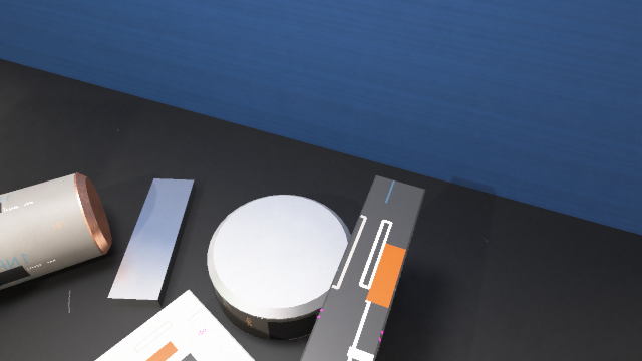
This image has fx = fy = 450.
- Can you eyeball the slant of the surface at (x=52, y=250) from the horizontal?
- 74 degrees
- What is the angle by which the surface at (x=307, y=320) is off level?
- 90 degrees
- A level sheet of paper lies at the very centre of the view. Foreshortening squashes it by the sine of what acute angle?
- 47 degrees
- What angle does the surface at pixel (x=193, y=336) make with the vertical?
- 90 degrees
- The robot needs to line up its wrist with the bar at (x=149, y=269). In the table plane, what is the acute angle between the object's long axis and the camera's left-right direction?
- 88 degrees
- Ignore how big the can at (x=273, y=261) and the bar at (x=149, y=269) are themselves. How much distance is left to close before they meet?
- 2.8cm
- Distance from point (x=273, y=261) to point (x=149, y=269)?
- 8.2cm
